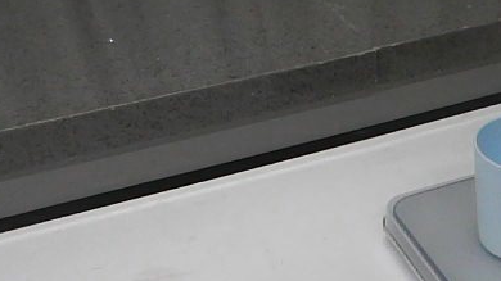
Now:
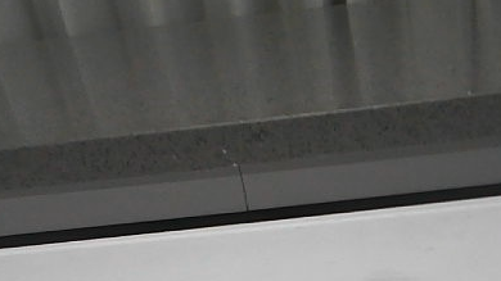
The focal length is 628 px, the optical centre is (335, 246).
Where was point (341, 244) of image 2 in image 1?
[104, 246]
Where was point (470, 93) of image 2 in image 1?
[205, 83]
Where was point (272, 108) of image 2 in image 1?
[1, 114]
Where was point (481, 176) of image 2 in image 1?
[230, 154]
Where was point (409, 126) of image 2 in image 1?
[151, 120]
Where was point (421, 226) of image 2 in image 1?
[181, 214]
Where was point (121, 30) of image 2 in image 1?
out of view
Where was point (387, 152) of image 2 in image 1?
[134, 146]
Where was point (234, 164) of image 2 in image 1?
out of view
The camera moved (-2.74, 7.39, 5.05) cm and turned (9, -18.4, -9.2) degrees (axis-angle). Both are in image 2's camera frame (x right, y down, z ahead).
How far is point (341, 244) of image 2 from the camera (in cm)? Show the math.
Match in image 1: (104, 246)
Lens distortion: small
Corrected for the turn = (104, 246) rotated by (-9, 18.4, 9.2) degrees = (309, 323)
Shift in y = 323 − 244 = 79 px
Pixels from centre = 323 − 246 = 77 px
Depth = (focal length × move down − pixels from centre × move ahead) / shift = (628 × 7.39 − 77 × 5.05) / 79 = (4640.92 − 388.85) / 79 = 4252.07 / 79 = 53.8 cm
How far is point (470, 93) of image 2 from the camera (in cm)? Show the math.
Match in image 1: (205, 83)
Lens distortion: small
Corrected for the turn = (205, 83) rotated by (-9, 18.4, 9.2) degrees = (428, 184)
Shift in y = 184 − 93 = 91 px
Pixels from centre = 184 − 246 = -62 px
Depth = (focal length × move down − pixels from centre × move ahead) / shift = (628 × 7.39 − (-62) × 5.05) / 91 = (4640.92 − (-313.1)) / 91 = 4954.02 / 91 = 54.4 cm
